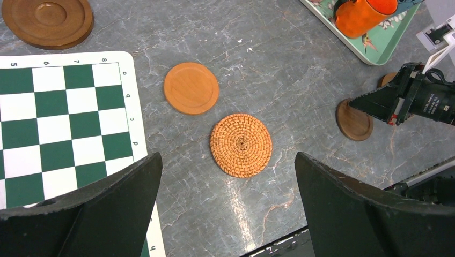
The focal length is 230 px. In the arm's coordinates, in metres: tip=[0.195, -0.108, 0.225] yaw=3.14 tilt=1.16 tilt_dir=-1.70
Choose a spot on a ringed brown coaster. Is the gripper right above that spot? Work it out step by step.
Ringed brown coaster: pixel (354, 121)
Where the gripper would land: (189, 177)
Gap right in the picture ~ 0.326 m
Gap up in the picture ~ 0.116 m
Picture right, in the arm's axes = (cos(yaw), sin(yaw)) = (cos(3.14), sin(3.14)) = (-1.000, 0.002)
Picture up, in the arm's axes = (-sin(yaw), cos(yaw)) = (-0.002, -1.000)
Move = gap right * picture right + gap up * picture up = 0.326 * (-1.000, 0.002) + 0.116 * (-0.002, -1.000) = (-0.326, -0.115) m
New position = tip + move = (0.195, -0.108) + (-0.326, -0.115) = (-0.131, -0.223) m
Distance to move = sqrt((-0.326)**2 + (-0.115)**2) = 0.346 m
Lined up (within 0.02 m)? 0.346 >= 0.02, so no
